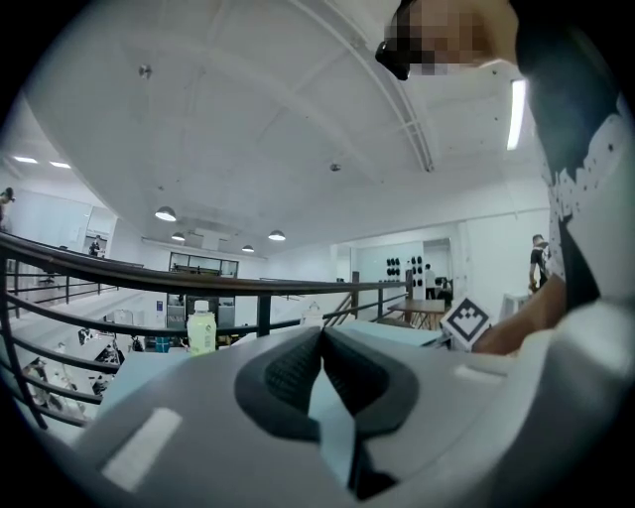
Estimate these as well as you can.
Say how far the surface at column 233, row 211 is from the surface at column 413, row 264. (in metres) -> 6.54m
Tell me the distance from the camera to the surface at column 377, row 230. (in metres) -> 3.51m
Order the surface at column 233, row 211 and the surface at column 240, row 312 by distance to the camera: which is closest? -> The surface at column 233, row 211
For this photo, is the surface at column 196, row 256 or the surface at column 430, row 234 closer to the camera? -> The surface at column 430, row 234
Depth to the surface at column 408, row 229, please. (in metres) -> 3.04m
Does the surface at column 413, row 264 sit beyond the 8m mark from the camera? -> No
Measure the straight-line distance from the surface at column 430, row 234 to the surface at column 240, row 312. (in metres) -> 8.85m
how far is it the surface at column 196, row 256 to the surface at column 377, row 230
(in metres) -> 7.59m
